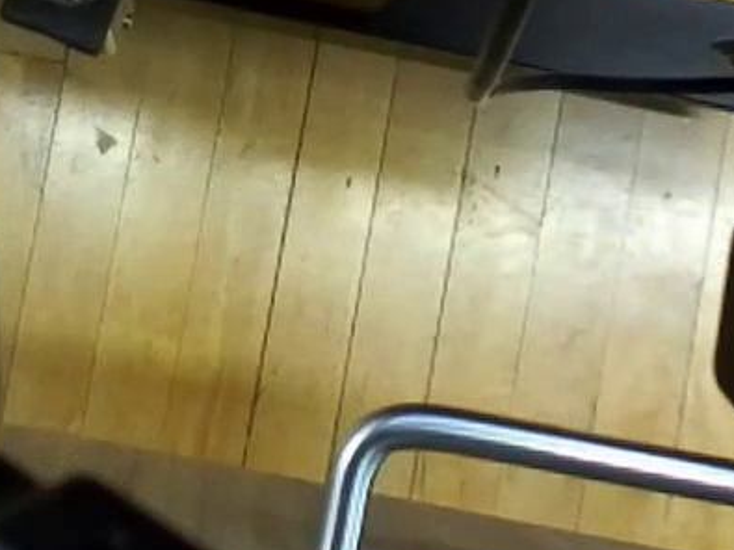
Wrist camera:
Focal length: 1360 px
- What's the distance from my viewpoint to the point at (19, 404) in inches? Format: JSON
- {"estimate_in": 37.0}
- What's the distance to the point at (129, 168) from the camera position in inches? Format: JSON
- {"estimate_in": 37.2}
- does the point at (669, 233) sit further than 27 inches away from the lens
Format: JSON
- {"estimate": true}
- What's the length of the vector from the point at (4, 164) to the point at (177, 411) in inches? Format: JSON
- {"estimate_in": 8.3}
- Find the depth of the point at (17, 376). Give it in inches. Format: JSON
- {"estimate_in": 37.0}
